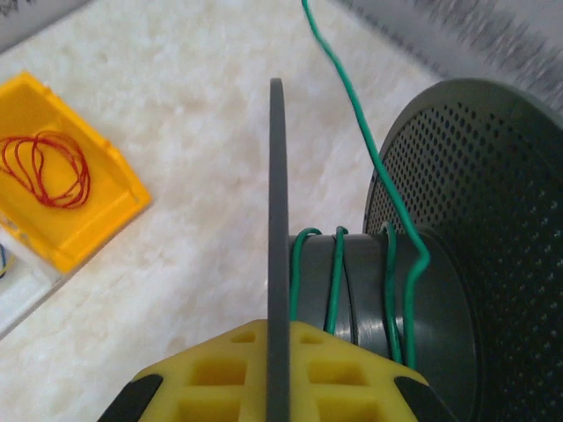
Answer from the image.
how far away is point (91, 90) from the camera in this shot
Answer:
Roughly 45.5 centimetres.
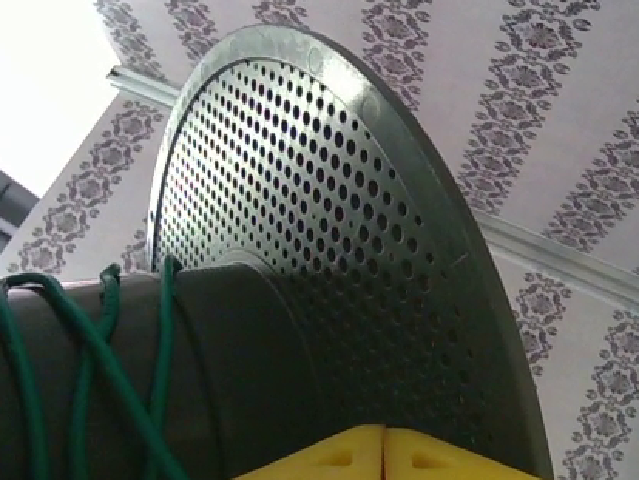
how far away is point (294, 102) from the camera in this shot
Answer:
Roughly 14.4 centimetres.
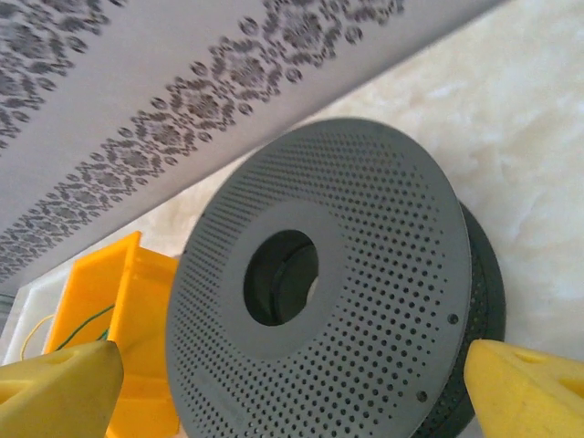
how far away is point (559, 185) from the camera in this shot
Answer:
Roughly 18.6 centimetres.
